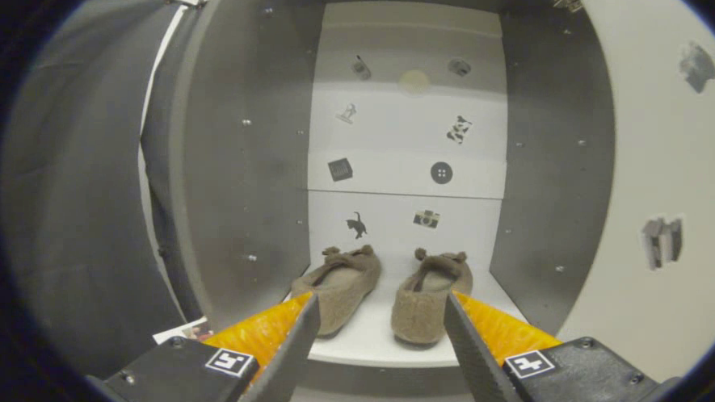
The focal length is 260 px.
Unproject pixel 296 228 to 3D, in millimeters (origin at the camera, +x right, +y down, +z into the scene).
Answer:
(-94, 49, 394)

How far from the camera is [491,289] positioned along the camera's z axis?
350 millimetres

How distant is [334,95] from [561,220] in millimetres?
390

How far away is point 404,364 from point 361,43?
53.6 cm

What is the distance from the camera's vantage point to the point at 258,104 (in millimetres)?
257

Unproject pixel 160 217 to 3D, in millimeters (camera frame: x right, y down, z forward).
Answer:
(-720, 73, 734)

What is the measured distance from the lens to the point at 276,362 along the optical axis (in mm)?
80

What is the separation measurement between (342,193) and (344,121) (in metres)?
0.136

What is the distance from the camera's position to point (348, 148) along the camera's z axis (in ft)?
1.366

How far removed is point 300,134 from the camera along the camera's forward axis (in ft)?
1.248

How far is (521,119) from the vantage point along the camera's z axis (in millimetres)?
314

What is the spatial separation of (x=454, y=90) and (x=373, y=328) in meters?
0.417

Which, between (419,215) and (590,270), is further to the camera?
(419,215)

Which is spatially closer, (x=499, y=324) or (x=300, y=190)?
(x=499, y=324)

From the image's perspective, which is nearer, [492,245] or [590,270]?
[590,270]

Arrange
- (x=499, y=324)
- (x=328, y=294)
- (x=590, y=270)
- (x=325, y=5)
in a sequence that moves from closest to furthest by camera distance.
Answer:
(x=499, y=324) → (x=590, y=270) → (x=328, y=294) → (x=325, y=5)

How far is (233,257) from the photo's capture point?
0.764 ft

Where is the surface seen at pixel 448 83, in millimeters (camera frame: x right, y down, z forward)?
(147, -223, 369)

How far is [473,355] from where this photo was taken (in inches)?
3.34

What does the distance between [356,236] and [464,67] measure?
38.3cm

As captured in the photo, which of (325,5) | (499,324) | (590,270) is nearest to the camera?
(499,324)

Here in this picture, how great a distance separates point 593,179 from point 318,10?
1.664 ft

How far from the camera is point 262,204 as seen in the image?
28.9 cm
